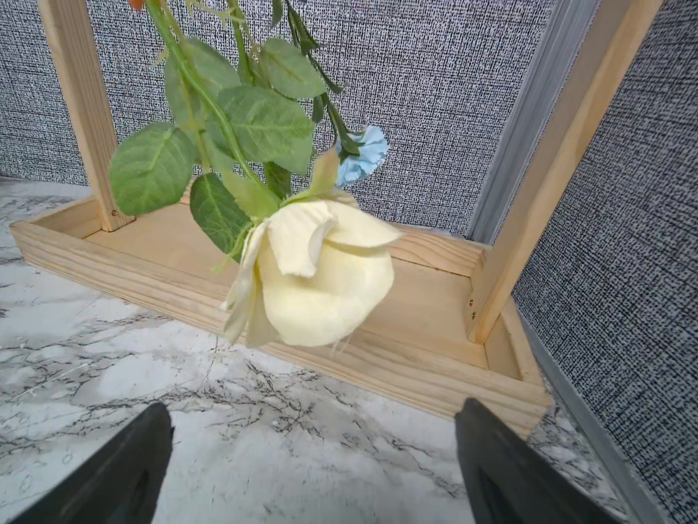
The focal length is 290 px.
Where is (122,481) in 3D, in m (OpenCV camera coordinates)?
(-0.058, 0.052, 0.069)

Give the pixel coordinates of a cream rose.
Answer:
(321,277)

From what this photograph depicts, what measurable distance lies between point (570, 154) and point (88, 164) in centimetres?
52.7

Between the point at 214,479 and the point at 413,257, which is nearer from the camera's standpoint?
the point at 214,479

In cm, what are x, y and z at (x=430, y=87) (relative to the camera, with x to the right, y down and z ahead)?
(12.2, -25.1, 46.5)

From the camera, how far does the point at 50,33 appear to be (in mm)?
275

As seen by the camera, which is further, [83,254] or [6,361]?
[83,254]

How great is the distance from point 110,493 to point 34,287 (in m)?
0.395

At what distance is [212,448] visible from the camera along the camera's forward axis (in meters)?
0.212

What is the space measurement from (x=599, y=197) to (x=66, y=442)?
57.4 centimetres

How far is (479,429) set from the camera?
93mm

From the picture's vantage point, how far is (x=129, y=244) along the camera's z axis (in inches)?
15.38

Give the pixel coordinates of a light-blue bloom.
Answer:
[366, 153]

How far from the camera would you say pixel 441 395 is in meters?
0.258

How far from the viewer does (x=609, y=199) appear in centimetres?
37.5

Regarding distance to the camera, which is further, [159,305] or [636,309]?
[636,309]

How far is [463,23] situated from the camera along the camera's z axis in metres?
0.430

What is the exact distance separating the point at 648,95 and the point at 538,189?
0.217m

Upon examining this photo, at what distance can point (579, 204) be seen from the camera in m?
0.414
